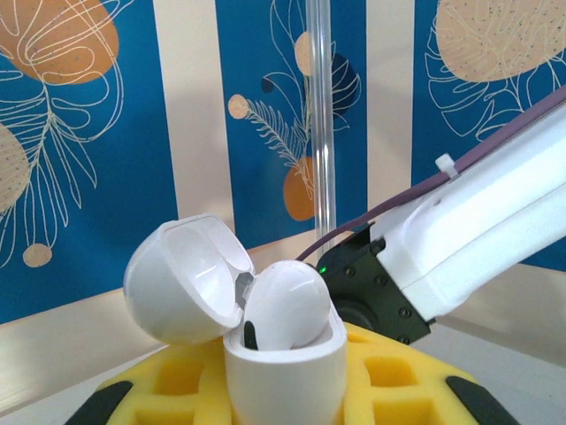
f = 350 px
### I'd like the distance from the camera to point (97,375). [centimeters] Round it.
57 centimeters.

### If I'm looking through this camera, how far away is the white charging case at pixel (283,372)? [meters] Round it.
0.05 meters.

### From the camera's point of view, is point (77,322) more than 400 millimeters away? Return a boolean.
True

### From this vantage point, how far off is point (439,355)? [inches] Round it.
23 inches.

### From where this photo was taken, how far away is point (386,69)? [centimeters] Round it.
74 centimeters.

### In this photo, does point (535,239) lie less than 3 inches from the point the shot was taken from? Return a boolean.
False

